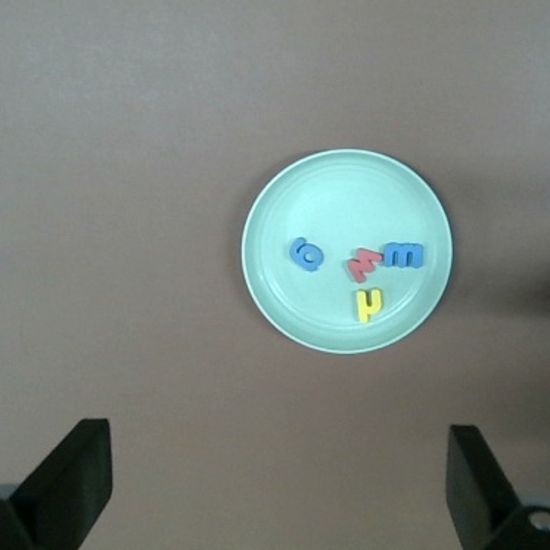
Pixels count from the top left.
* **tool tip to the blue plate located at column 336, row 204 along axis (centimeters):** 40
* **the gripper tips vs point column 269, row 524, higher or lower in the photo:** higher
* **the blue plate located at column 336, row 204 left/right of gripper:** right
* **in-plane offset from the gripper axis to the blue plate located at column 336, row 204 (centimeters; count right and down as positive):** [3, -6]
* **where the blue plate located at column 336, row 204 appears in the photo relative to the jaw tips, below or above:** above
